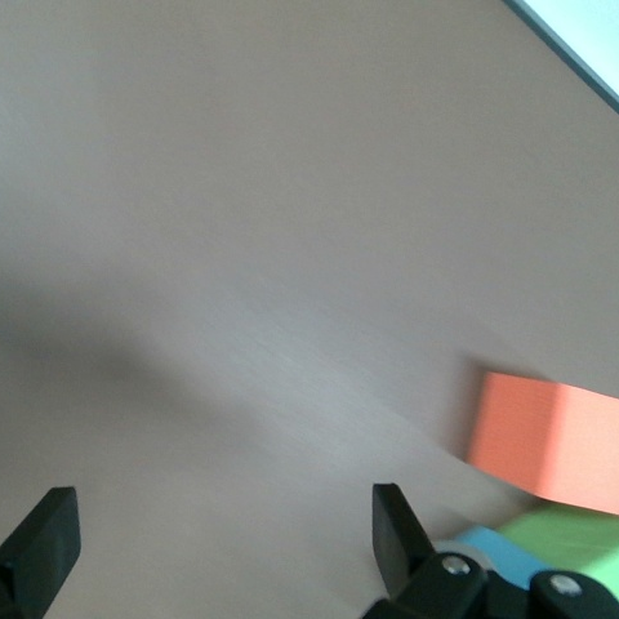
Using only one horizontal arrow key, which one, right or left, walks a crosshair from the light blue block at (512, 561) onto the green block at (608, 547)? right
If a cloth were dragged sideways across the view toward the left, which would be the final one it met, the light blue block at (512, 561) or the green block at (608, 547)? the light blue block
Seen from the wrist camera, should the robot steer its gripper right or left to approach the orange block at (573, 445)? right
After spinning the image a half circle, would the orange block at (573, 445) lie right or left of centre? left
